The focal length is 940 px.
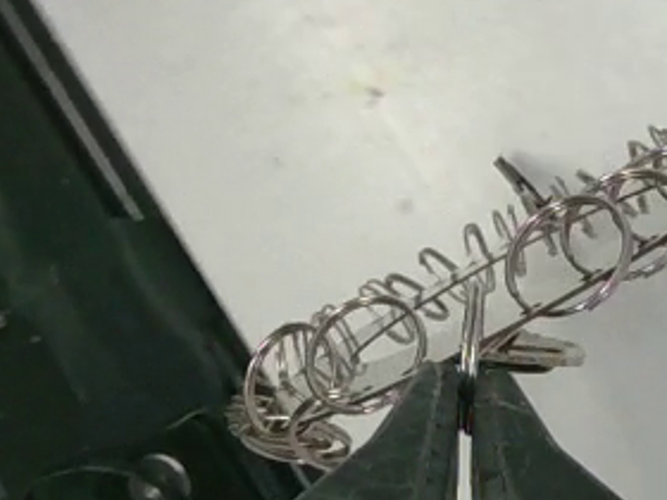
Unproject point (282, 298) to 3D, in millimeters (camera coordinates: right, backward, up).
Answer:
(-20, -403, -21)

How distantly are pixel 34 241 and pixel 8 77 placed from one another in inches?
2.85

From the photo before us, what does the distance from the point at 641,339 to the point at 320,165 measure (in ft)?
0.48

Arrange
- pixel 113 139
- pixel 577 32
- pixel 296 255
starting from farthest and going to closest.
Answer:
pixel 113 139, pixel 296 255, pixel 577 32

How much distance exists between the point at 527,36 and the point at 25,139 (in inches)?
8.93

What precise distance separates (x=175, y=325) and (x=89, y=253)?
0.05 meters

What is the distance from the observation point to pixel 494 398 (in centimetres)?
12.3

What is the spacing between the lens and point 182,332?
1.397ft

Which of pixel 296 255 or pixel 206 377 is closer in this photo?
pixel 296 255

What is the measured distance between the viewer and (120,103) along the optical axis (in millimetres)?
415

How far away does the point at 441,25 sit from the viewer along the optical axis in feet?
1.17

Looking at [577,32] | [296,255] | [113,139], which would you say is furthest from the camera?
[113,139]

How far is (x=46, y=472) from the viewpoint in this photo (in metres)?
0.46

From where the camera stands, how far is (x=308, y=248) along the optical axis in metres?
0.39

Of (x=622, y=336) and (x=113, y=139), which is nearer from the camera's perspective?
(x=622, y=336)

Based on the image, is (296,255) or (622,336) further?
(296,255)

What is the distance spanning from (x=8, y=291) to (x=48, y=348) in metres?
0.03

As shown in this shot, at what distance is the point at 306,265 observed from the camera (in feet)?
1.30

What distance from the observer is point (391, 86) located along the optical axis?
368 millimetres

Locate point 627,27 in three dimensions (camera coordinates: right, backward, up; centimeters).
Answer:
(10.7, -33.1, 8.1)

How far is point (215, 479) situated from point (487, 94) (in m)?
0.20

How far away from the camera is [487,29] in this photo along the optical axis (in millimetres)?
351

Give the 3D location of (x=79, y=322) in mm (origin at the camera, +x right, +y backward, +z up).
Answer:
(-112, -442, -33)
